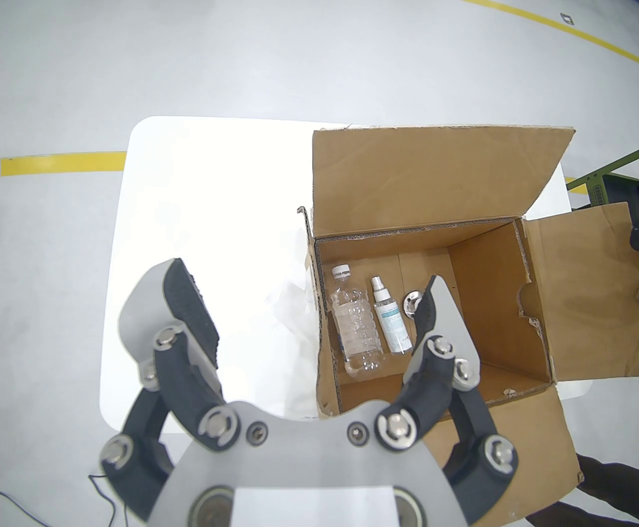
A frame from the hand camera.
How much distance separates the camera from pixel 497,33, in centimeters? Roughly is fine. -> 150
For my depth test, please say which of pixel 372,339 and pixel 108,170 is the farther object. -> pixel 108,170
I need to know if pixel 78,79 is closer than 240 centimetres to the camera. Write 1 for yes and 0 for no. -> 1
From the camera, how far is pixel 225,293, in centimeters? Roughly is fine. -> 43
